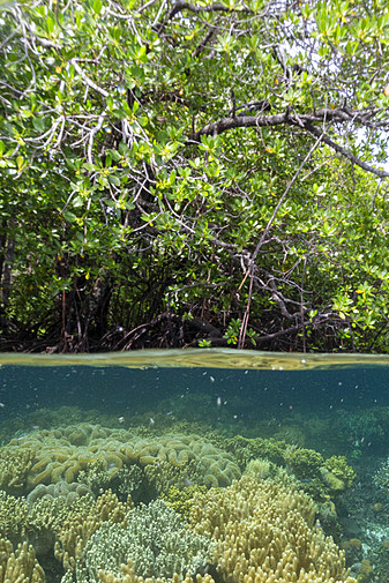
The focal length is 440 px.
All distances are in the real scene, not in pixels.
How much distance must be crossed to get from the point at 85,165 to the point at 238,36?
8.78 feet

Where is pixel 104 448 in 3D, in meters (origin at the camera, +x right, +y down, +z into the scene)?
(-1.65, 3.04, 8.45)

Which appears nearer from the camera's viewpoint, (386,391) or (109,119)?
(109,119)

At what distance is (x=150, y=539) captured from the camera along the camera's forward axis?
220 inches

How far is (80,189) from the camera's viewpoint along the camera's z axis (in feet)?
15.4

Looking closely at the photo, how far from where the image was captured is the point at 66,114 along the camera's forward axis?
15.2ft

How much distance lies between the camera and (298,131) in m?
6.79

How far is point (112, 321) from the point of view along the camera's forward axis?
8.35 meters

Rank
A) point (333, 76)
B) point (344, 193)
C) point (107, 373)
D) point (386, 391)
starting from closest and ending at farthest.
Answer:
point (333, 76) < point (344, 193) < point (107, 373) < point (386, 391)

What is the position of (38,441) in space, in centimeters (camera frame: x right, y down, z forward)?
(-319, 322, 956)

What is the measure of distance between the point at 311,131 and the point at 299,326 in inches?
114

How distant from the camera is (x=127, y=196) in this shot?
5.36 metres

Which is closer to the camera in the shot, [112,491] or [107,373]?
[112,491]

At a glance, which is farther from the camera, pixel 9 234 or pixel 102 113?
pixel 9 234

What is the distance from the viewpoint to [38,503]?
21.9 feet

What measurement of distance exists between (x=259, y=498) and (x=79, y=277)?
14.2 ft

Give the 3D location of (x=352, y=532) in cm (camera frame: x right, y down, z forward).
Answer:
(291, 445, 728)

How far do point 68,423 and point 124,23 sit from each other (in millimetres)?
11855

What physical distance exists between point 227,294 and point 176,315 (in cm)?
93

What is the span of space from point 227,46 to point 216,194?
1.52 m

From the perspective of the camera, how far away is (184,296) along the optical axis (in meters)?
6.40

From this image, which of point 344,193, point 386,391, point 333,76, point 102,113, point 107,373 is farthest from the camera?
point 386,391

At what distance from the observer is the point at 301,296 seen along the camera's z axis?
20.7 feet
